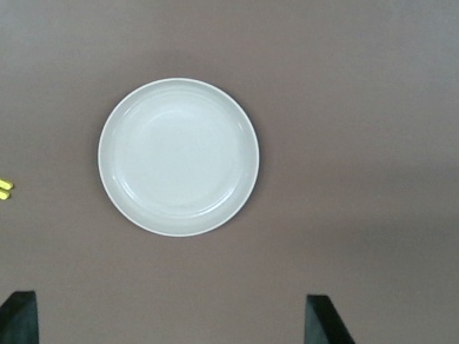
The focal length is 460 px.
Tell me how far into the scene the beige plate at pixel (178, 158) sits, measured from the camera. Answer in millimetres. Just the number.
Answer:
583
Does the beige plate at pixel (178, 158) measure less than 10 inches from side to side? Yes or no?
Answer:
yes
